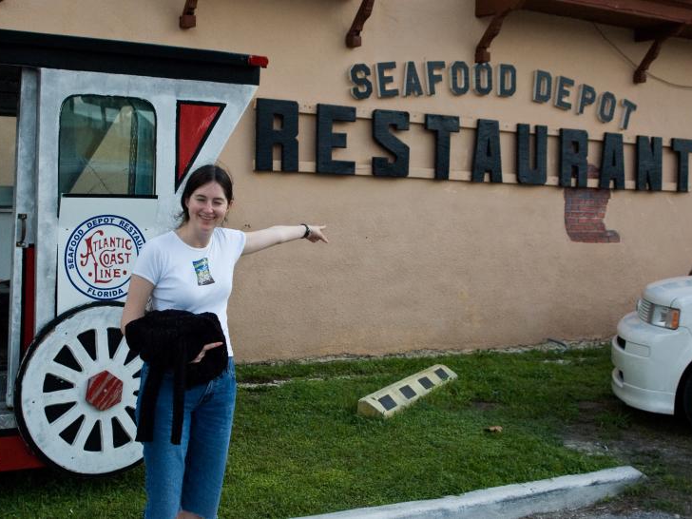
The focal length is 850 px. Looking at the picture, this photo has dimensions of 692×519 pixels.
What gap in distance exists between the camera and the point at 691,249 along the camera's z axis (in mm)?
10804

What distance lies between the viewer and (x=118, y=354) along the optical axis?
14.7 feet

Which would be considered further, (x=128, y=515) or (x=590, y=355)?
(x=590, y=355)

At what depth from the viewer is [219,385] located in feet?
10.9

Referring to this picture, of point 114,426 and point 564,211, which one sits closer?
point 114,426

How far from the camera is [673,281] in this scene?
21.9 feet

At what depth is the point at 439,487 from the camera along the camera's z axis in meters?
4.98

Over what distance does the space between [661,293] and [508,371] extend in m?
2.14

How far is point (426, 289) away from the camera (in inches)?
358

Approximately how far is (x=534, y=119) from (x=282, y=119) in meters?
3.10

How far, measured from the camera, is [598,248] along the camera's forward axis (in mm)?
10131

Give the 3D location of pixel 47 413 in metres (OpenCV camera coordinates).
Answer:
(-1.53, 0.79, 4.34)

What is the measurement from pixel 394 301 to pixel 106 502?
4.83 meters

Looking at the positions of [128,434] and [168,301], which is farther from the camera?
[128,434]

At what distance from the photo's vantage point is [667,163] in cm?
1064

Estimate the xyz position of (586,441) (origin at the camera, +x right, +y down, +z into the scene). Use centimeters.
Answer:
(171, 130, 610)

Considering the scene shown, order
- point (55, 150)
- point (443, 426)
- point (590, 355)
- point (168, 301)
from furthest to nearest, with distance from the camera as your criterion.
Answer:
point (590, 355)
point (443, 426)
point (55, 150)
point (168, 301)

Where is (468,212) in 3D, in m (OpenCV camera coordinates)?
(1.33, -0.51, 9.31)

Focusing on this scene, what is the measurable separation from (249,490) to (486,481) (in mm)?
1412

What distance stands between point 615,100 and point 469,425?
5.48 metres

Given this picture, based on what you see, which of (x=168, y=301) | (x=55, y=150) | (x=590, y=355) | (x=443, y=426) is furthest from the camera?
(x=590, y=355)

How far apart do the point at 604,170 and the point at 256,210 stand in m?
4.36

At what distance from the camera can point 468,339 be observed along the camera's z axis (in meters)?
9.38
